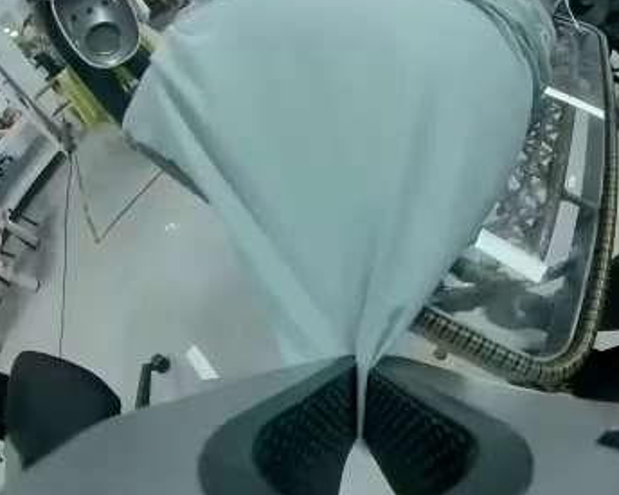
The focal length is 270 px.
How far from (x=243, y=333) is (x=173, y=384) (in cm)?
35.8

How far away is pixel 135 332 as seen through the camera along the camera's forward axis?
1118mm

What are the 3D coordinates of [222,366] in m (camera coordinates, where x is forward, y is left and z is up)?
(0.931, 0.314, -0.418)

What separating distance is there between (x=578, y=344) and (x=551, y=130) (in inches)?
9.24

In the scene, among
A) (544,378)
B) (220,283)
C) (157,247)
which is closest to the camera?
(544,378)

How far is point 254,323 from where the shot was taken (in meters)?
0.962

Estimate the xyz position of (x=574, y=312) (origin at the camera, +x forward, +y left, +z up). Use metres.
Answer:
(0.137, -0.185, -0.052)

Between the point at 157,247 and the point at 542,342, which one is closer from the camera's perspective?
the point at 542,342

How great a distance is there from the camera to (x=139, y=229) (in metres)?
1.382

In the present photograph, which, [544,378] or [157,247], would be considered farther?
[157,247]

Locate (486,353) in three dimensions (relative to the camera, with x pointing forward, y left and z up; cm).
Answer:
(15.6, -11.8, -7.6)

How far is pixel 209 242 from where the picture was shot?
46.56 inches

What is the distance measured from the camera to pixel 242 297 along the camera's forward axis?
3.347ft

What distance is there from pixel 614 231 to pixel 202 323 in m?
1.147

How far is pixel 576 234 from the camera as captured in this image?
163 millimetres

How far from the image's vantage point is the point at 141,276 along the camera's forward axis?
124.0 centimetres

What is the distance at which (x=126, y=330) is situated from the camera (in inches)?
44.84

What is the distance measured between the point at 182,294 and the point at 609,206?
1.266 metres

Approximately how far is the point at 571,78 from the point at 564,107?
0.090 meters

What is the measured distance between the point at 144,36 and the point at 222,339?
6.072 feet

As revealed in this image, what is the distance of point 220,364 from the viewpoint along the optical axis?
93.7 cm

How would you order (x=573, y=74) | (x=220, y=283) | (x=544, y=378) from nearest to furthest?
(x=544, y=378) → (x=573, y=74) → (x=220, y=283)
